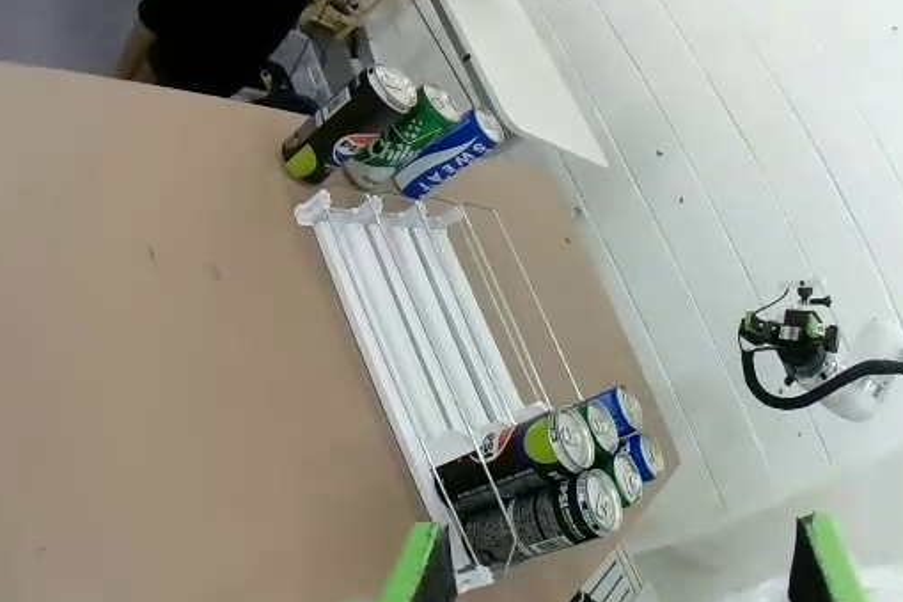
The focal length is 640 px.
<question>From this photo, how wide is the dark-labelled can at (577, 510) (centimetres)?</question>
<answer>Roughly 5.0 centimetres.</answer>
